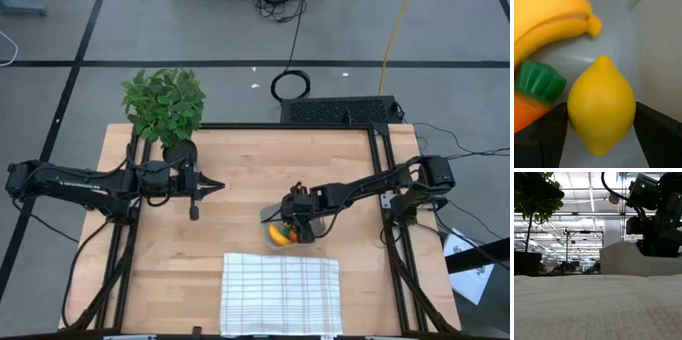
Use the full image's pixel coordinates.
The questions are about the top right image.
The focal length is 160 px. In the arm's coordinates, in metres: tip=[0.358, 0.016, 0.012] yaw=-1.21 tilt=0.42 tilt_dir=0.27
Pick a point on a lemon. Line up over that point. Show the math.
Lemon: pixel (601, 110)
Spot straight below the gripper: (599, 108)
Error right in the picture ≈ -0.003 m
Error up in the picture ≈ 0.003 m
Picture right, in the arm's axes = (cos(yaw), sin(yaw)) = (cos(-1.21), sin(-1.21)) = (0.353, -0.936)
Picture up, in the arm's axes = (-sin(yaw), cos(yaw)) = (0.936, 0.353)
Move = error right * picture right + error up * picture up = -0.003 * (0.353, -0.936) + 0.003 * (0.936, 0.353) = (0.002, 0.004) m
Goal = tip + move = (0.358, 0.016) + (0.002, 0.004) = (0.360, 0.020) m
Distance to move = sqrt(0.002^2 + 0.004^2) = 0.004 m
Lined up already (within 0.02 m)? 0.004 < 0.02, so yes
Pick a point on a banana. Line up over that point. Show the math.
Banana: pixel (520, 29)
Spot straight below the gripper: (599, 108)
Error right in the picture ≈ -0.048 m
Error up in the picture ≈ 0.047 m
Picture right, in the arm's axes = (cos(yaw), sin(yaw)) = (cos(-1.21), sin(-1.21)) = (0.353, -0.936)
Picture up, in the arm's axes = (-sin(yaw), cos(yaw)) = (0.936, 0.353)
Move = error right * picture right + error up * picture up = -0.048 * (0.353, -0.936) + 0.047 * (0.936, 0.353) = (0.027, 0.062) m
Goal = tip + move = (0.358, 0.016) + (0.027, 0.062) = (0.385, 0.078) m
Distance to move = sqrt(0.027^2 + 0.062^2) = 0.068 m
Lined up already (within 0.02 m)? 0.068 >= 0.02, so no
